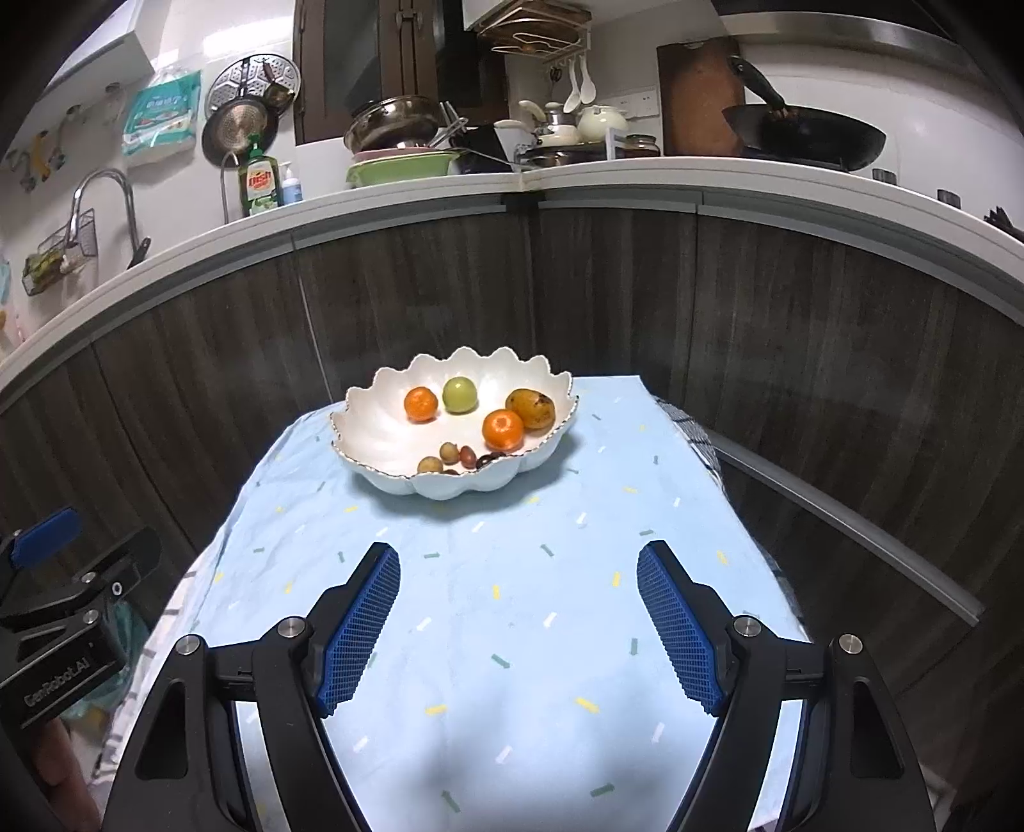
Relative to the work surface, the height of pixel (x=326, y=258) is 233 millimetres.
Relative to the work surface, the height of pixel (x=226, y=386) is 89 millimetres.
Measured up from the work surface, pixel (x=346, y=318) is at 125 millimetres.
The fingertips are 158 millimetres off the work surface.
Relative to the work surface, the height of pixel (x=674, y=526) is 0 millimetres.
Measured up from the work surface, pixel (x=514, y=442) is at 21 millimetres.
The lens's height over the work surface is 260 millimetres.
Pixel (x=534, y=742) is 0 millimetres above the work surface.
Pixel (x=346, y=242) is 251 millimetres above the work surface.
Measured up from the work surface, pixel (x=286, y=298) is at 190 millimetres.
